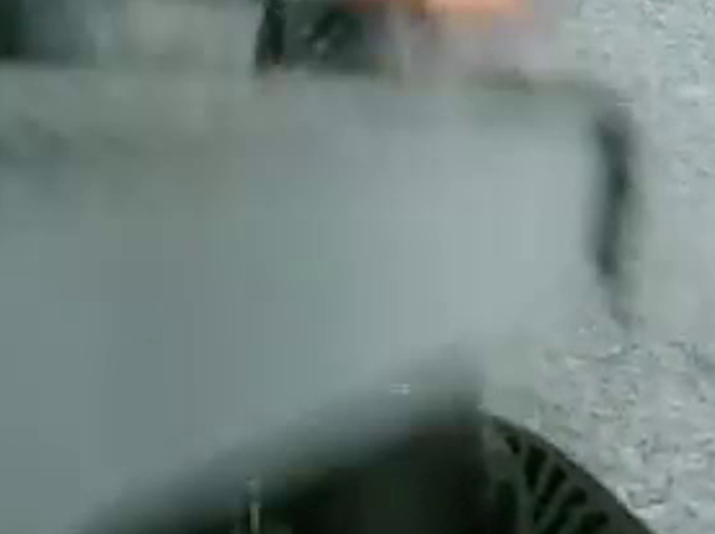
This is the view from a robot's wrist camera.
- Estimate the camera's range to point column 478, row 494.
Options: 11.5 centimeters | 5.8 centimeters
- 11.5 centimeters
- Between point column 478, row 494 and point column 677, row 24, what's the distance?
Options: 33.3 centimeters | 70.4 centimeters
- 33.3 centimeters
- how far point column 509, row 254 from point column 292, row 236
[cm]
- 2.1 centimeters
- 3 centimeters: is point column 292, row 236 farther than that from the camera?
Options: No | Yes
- Yes
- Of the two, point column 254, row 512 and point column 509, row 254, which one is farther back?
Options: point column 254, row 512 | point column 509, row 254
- point column 254, row 512
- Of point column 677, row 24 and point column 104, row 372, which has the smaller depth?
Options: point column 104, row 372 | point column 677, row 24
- point column 104, row 372
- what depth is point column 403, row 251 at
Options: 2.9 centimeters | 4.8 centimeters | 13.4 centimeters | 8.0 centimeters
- 8.0 centimeters
